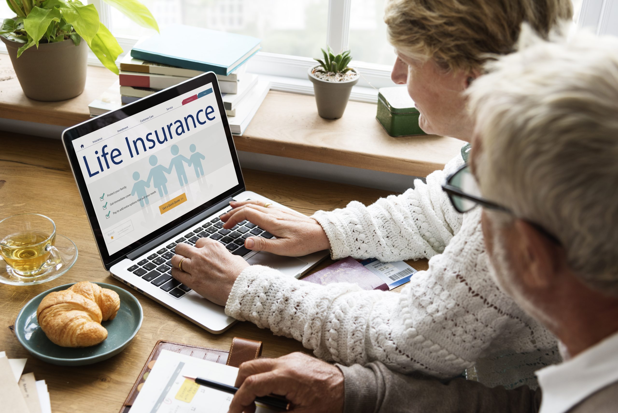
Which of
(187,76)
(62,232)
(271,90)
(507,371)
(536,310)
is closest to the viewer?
(536,310)

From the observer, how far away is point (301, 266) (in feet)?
3.61

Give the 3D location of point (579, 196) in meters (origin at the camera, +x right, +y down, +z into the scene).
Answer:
(0.24, -0.01, 0.46)

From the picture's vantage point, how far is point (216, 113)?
1.24 meters

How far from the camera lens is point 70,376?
82cm

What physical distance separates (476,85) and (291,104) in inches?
43.5

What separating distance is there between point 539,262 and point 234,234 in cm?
76

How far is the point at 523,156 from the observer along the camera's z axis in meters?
0.48

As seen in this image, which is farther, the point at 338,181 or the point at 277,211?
the point at 338,181

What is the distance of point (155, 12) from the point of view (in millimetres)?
1788

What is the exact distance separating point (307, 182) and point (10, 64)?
1068 millimetres

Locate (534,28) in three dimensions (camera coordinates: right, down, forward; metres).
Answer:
(0.34, -0.27, 0.79)

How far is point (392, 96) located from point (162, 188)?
0.71 m

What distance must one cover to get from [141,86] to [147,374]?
85 cm

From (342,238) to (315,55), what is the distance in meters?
1.01

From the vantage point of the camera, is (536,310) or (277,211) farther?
(277,211)

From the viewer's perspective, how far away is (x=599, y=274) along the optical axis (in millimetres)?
487

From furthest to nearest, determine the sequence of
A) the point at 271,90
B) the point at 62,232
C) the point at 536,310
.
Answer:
the point at 271,90 → the point at 62,232 → the point at 536,310

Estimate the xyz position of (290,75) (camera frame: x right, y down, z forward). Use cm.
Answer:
(-6, -45, 179)

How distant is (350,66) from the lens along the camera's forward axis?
154 cm

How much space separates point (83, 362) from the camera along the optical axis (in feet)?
2.71

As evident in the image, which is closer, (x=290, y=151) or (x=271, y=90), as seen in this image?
(x=290, y=151)

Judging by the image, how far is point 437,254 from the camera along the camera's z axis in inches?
45.2
